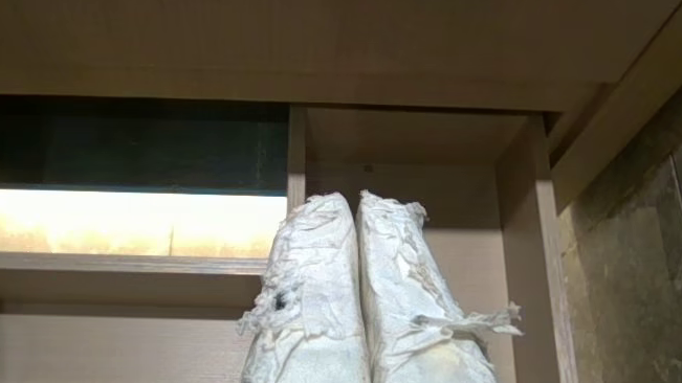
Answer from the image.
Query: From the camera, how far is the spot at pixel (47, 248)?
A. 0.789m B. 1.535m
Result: A.
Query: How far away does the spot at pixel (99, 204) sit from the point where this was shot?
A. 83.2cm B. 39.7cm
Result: A.
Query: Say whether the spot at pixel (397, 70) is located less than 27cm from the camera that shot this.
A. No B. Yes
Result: A.
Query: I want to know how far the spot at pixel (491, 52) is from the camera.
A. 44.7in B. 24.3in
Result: B.
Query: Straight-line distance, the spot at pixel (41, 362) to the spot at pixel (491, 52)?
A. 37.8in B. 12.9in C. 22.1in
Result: C.
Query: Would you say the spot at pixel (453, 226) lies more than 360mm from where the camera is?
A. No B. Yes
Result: B.
